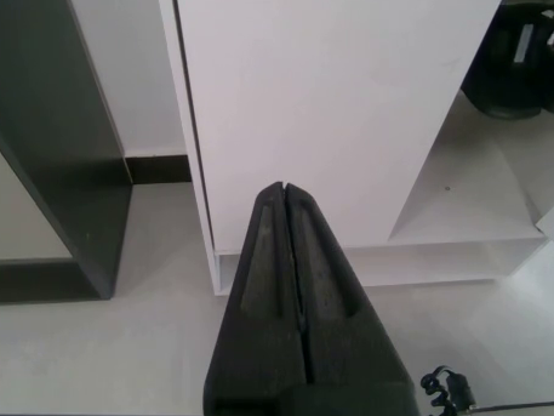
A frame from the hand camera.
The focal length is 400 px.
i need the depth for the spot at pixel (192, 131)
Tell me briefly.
Approximately 0.392 m.
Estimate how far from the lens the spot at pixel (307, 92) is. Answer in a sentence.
Its depth is about 0.373 m.
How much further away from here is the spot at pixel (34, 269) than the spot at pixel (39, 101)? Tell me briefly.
Estimated 0.200 m.
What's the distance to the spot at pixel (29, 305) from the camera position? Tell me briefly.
0.635 m or so.
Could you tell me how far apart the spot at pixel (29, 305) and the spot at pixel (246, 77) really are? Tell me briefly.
Around 0.555 m.
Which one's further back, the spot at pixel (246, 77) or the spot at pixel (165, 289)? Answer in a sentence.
The spot at pixel (165, 289) is further away.
